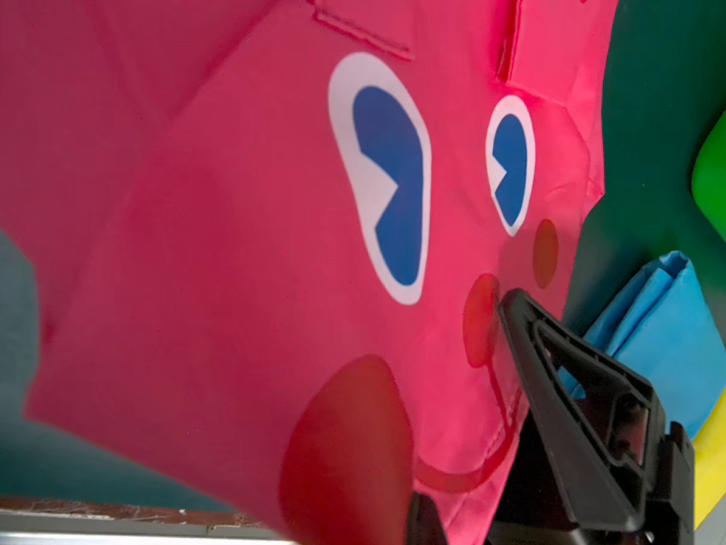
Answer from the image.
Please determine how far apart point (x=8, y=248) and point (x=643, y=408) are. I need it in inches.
Looks like 10.0 in.
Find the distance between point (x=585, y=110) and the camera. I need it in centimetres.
It's about 19.7 cm away.
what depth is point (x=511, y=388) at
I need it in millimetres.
About 156 mm from the camera.
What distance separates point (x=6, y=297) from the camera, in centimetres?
The camera is 15.5 cm from point (x=6, y=297).
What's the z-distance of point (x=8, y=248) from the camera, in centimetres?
I'd estimate 15.0 cm.
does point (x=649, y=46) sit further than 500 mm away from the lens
no
